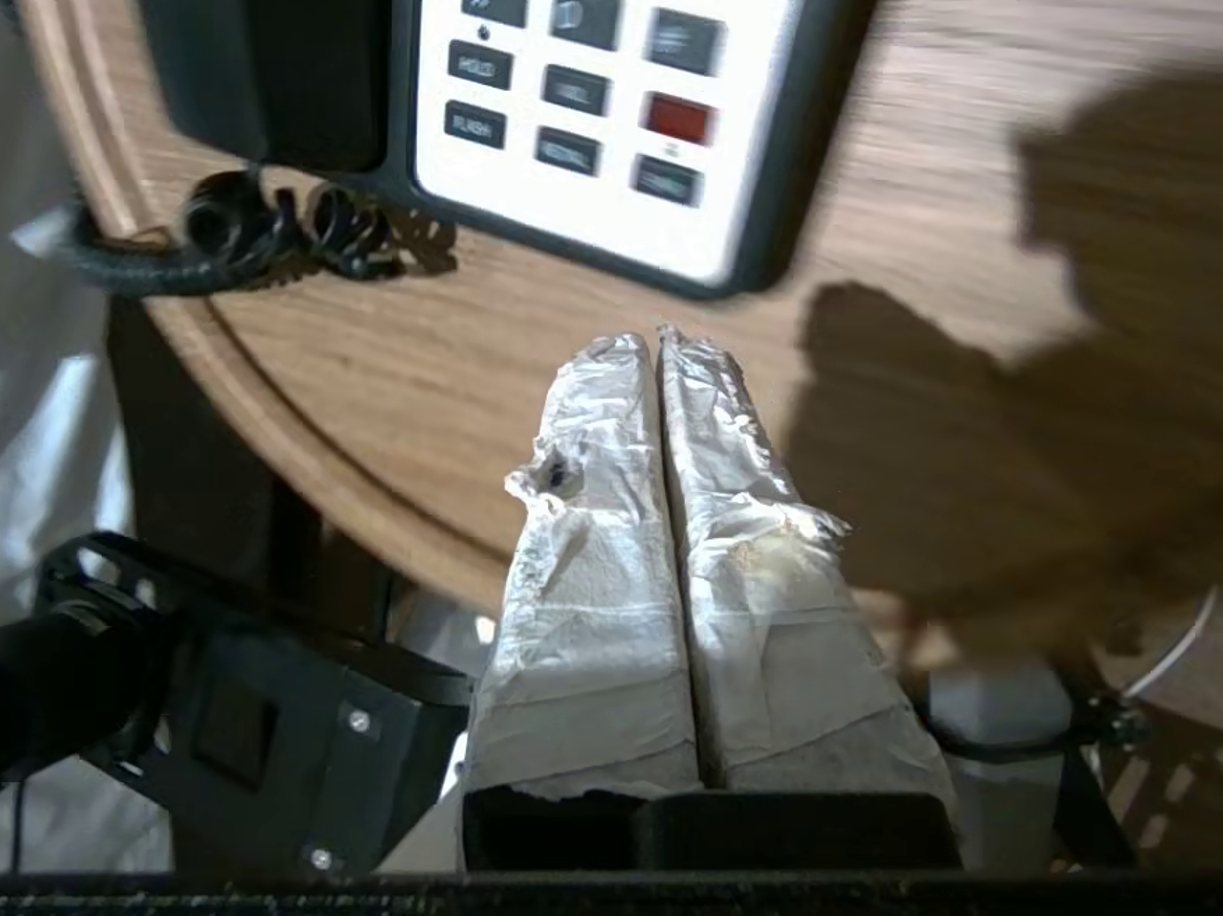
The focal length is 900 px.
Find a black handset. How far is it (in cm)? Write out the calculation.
Pixel: (554, 74)
Edges: (168, 104), (841, 104)
Size in pixels = 841 − 168 = 673 px
Real size ≈ 13.3 cm
Depth = focal length × real size / size in pixels = 900 × 13.3 / 673 = 17.8 cm
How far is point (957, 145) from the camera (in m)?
0.171
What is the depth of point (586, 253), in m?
0.186
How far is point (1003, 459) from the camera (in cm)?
18.0
